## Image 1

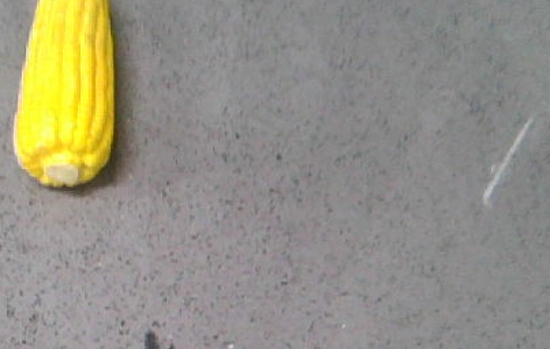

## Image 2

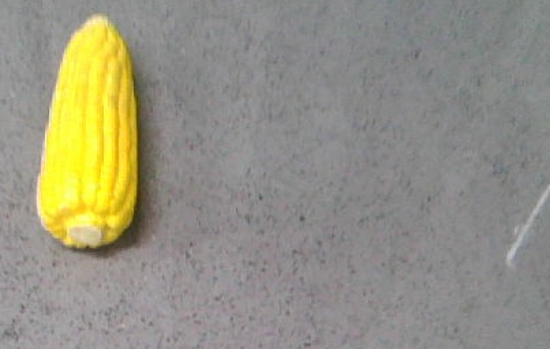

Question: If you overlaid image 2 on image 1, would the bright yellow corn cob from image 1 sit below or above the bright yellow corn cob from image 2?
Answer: above

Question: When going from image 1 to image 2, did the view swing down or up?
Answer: up

